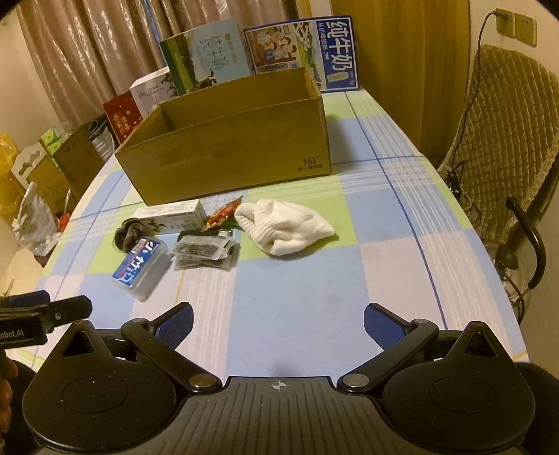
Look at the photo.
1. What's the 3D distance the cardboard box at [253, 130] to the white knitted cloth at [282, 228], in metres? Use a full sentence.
The estimated distance from the white knitted cloth at [282, 228] to the cardboard box at [253, 130] is 0.151 metres.
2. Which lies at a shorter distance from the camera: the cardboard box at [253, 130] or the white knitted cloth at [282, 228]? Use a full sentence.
Between the cardboard box at [253, 130] and the white knitted cloth at [282, 228], the lens is nearest to the white knitted cloth.
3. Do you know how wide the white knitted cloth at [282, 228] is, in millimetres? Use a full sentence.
The span of the white knitted cloth at [282, 228] from edge to edge is 65 millimetres.
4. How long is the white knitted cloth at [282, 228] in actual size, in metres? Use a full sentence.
At its longest, the white knitted cloth at [282, 228] measures roughly 0.095 metres.
